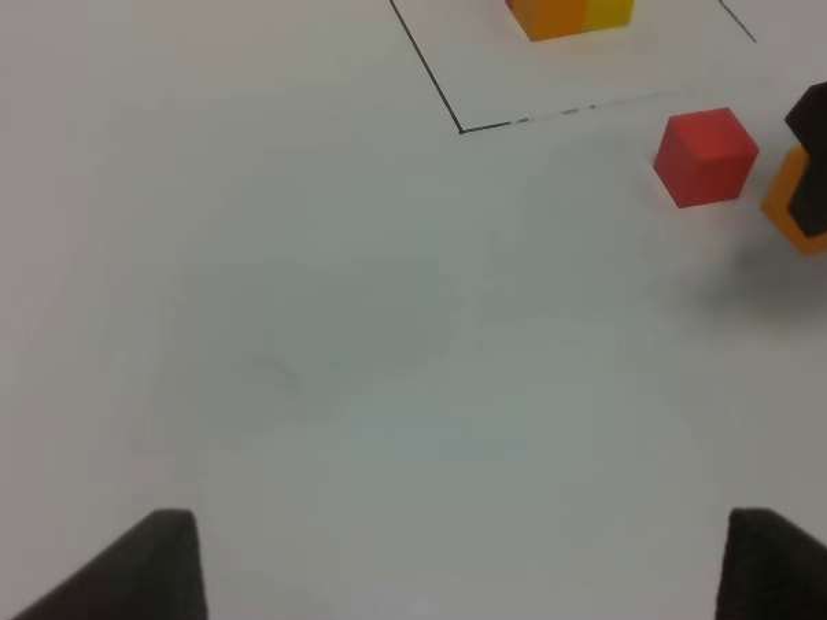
(1) Lateral offset direction of the red block at pixel (x=708, y=154) relative to the TCP: left or right?
Solution: Right.
(2) What is the distance between the camera and the red block at pixel (x=708, y=154)? Roughly is fine. Don't use digits.
Solution: Forty-seven centimetres.
